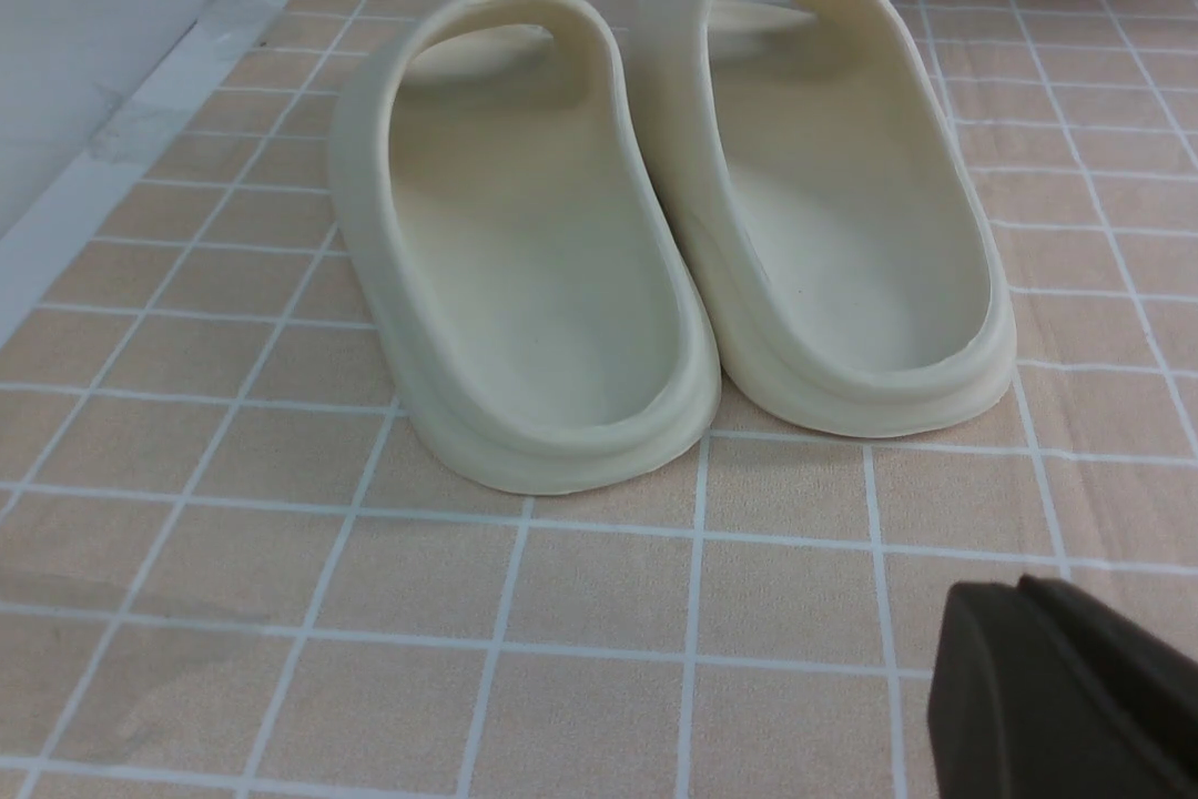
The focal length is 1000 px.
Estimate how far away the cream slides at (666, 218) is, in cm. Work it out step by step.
Actual size ≈ 19.8 cm
Edges: (357, 273), (963, 167)
Size in the image = √((963 − 357)² + (273 − 167)²) = 615 px
Depth = focal length × actual size ÷ size in the image = 1000 × 19.8 ÷ 615 = 32.2 cm
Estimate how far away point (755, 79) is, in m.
0.400
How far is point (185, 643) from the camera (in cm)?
25.2
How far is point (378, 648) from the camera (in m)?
0.249
